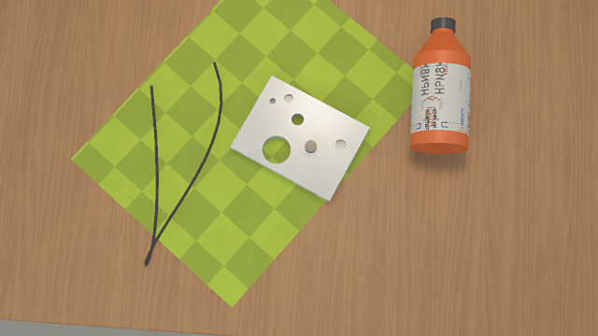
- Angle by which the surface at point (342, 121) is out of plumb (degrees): 90°
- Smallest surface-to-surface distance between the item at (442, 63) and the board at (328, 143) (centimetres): 5.0 centimeters
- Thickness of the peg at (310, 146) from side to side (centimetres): 1.5 centimeters
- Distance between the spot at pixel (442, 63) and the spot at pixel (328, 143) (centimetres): 16.5 centimeters
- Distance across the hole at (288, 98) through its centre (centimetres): 1.1 centimeters
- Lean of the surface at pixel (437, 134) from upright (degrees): 77°
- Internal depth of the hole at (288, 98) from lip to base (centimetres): 0.8 centimeters
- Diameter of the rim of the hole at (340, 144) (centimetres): 1.4 centimeters
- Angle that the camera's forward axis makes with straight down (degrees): 9°
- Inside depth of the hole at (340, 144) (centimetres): 0.7 centimeters
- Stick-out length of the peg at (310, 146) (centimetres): 0.7 centimeters
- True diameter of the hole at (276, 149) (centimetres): 3.5 centimeters
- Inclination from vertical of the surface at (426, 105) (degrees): 52°
